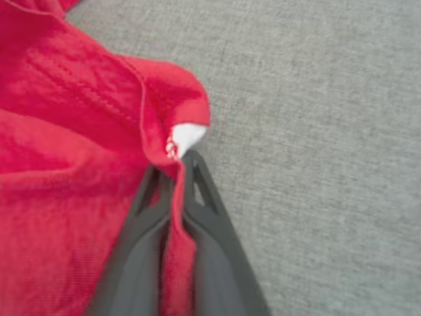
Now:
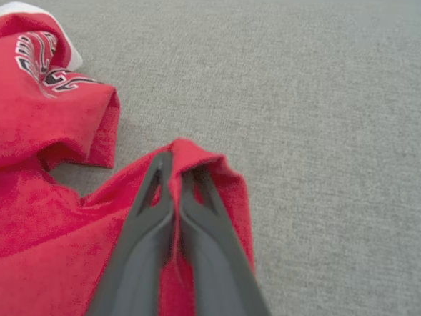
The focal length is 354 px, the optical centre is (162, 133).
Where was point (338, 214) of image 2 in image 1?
out of view
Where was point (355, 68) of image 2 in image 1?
out of view
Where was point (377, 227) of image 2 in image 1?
out of view
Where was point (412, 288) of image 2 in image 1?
out of view
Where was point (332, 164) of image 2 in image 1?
out of view
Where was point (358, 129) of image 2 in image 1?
out of view
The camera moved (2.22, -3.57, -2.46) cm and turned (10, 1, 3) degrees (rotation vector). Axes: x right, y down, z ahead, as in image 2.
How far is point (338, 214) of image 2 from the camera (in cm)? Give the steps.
In image 1: out of view, so can't triangulate
Depth by eye ≈ 15.5 cm
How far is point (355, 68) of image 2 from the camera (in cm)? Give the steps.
In image 1: out of view, so can't triangulate
Depth by eye ≈ 22.5 cm
